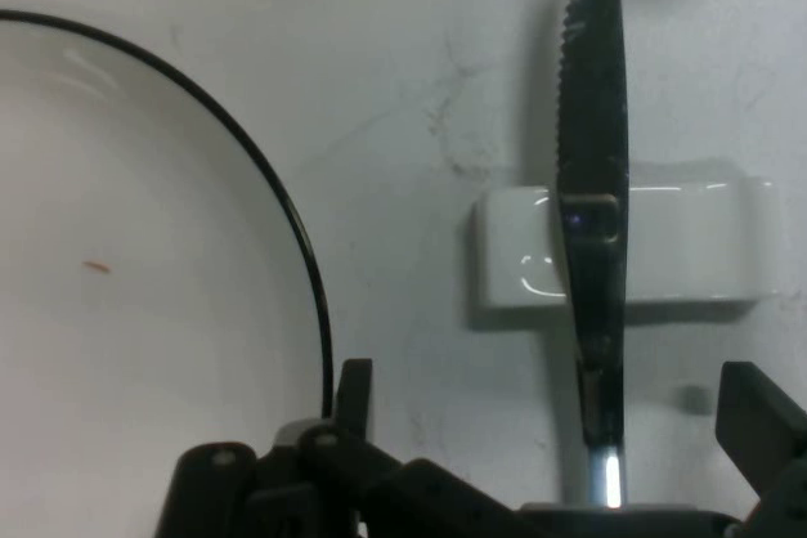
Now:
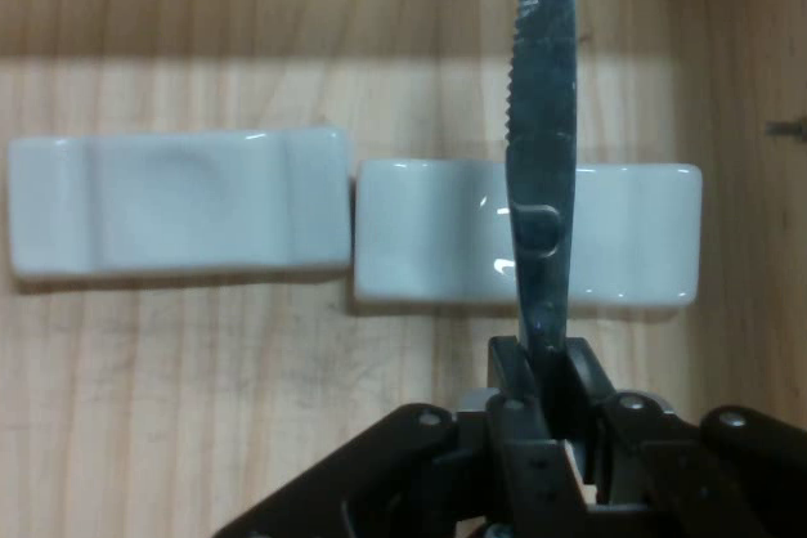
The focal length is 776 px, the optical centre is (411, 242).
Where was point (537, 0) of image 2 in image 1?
moved
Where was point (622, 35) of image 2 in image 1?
out of view
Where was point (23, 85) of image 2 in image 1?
out of view
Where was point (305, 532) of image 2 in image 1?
on the gripper
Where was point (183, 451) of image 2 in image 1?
out of view
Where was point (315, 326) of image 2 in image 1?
out of view
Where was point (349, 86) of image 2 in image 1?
out of view
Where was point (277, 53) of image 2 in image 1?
out of view
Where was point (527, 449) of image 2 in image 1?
on the gripper
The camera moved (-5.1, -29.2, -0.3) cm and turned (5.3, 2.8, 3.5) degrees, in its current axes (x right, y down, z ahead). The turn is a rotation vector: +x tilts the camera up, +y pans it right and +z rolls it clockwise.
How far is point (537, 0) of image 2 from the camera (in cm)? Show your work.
In image 1: it moved, so can't triangulate
Depth ≈ 16.0 cm
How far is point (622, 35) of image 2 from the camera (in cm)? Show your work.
In image 1: out of view, so can't triangulate
Depth ≈ 27.0 cm
